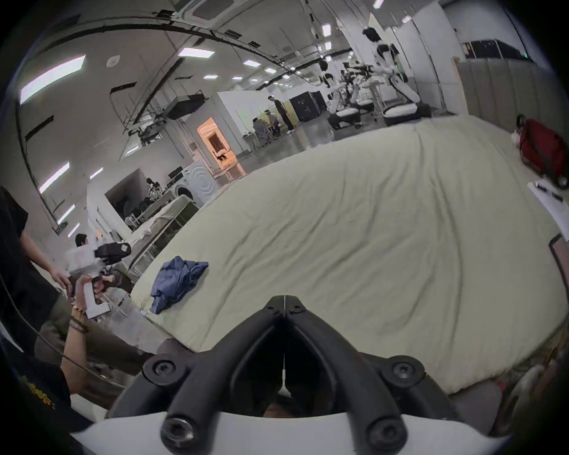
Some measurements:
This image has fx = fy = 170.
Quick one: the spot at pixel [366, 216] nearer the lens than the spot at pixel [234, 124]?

Yep

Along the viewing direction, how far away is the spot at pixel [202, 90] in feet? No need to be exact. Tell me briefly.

It's about 17 feet away.

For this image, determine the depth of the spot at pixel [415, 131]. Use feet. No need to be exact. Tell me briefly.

The depth is 2 feet.

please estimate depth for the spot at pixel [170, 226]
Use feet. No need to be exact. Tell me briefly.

Around 6 feet.

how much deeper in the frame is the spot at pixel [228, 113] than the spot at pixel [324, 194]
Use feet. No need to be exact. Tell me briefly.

The spot at pixel [228, 113] is 17 feet farther back.

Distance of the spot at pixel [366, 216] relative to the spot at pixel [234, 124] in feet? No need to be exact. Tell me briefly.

Somewhere around 24 feet.

